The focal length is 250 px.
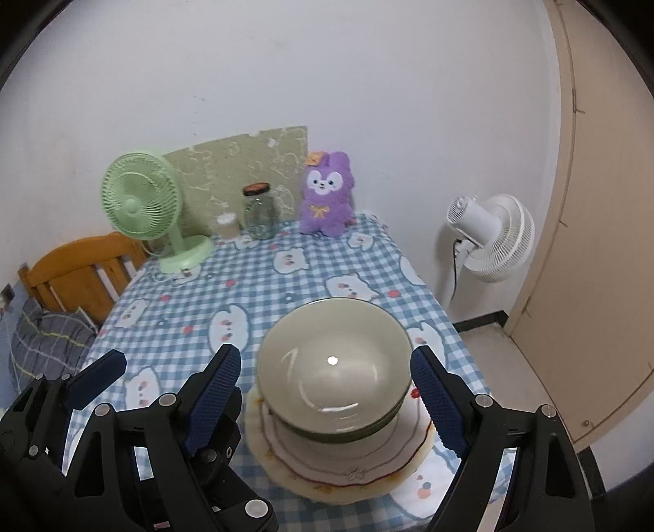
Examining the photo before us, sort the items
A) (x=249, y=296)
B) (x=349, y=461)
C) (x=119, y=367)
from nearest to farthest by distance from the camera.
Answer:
(x=119, y=367) < (x=349, y=461) < (x=249, y=296)

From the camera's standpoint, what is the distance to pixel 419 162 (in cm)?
66.9

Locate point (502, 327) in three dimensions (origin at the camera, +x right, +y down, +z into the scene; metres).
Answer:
(1.050, 0.271, 1.212)

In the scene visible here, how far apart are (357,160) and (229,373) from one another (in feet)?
2.235

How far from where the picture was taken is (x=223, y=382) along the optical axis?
9.2cm

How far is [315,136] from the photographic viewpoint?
59.3 centimetres

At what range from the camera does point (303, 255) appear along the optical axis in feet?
1.863

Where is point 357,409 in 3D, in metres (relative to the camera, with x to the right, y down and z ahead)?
(0.026, 0.101, 0.180)

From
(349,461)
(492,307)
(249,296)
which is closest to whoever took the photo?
(349,461)

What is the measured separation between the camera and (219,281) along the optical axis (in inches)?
20.09

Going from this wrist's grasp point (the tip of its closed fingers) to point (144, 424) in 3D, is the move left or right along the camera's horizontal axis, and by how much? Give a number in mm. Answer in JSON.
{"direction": "left", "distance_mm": 58}

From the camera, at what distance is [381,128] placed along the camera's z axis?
0.598 m

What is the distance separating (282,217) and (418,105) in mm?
531

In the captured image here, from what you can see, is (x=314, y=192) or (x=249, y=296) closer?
(x=249, y=296)

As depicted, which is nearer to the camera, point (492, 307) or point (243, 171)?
point (243, 171)

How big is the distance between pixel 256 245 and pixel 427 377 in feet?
1.939

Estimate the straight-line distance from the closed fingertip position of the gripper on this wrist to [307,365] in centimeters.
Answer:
9.8

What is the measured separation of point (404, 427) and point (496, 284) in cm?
117.2

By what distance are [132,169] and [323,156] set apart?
0.462m

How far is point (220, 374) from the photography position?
3.54 inches

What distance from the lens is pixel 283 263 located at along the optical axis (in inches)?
21.46

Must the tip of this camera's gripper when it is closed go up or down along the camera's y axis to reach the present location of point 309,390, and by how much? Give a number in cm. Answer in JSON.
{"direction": "down", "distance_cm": 5.8}

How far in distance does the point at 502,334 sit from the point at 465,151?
3.514 feet

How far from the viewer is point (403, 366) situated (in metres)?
0.182

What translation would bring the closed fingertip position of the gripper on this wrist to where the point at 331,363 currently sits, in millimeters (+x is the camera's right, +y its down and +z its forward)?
(5, 38, 93)

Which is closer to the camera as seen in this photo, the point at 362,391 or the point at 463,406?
the point at 463,406

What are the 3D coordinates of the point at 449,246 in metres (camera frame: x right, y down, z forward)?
(0.473, -0.133, 0.870)
